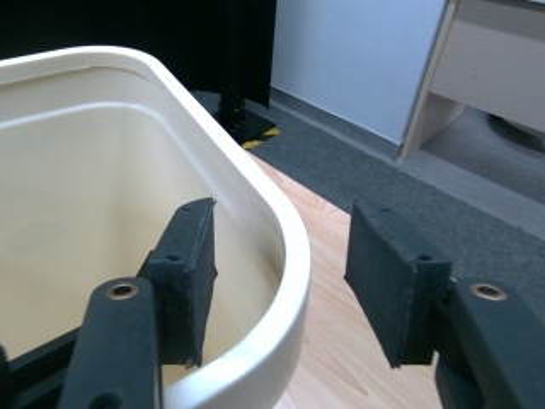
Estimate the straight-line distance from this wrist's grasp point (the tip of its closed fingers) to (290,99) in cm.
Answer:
184.8

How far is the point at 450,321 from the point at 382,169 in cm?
156.7

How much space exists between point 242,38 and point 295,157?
1.740 ft

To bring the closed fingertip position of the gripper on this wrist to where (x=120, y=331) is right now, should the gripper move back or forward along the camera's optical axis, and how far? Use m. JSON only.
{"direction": "back", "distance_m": 0.054}

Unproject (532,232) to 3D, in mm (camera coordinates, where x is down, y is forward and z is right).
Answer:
(98, 1329, 899)

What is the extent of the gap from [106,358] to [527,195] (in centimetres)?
173.2

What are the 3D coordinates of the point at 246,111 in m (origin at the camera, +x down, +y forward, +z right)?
(-0.465, 1.844, -0.135)

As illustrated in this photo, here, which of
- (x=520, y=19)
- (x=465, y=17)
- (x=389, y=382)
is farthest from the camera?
(x=465, y=17)

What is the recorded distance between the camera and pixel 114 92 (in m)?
0.209

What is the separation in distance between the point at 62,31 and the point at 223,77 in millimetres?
627

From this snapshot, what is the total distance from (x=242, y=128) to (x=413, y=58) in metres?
0.764

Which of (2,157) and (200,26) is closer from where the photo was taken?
(2,157)

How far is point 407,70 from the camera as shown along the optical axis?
1396mm

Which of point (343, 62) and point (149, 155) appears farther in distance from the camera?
point (343, 62)

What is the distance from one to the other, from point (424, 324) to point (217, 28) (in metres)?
1.598

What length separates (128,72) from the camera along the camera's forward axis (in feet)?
0.670

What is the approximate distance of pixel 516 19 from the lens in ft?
3.661

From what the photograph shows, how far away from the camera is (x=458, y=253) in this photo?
1.257 meters

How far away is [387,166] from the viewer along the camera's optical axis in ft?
5.215

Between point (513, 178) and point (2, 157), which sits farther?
point (513, 178)

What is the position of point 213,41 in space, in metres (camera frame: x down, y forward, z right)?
(-0.685, 1.537, -0.249)

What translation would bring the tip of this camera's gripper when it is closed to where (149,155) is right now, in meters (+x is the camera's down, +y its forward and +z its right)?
(-0.037, 0.101, -0.075)

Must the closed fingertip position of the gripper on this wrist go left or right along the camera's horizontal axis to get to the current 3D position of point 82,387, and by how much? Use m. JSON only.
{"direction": "left", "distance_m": 0.028}

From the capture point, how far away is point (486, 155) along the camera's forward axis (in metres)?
1.649

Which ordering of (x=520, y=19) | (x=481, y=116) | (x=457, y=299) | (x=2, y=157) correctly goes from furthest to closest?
(x=481, y=116) → (x=520, y=19) → (x=2, y=157) → (x=457, y=299)

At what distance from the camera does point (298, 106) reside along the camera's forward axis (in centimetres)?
185.8

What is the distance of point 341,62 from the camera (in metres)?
1.576
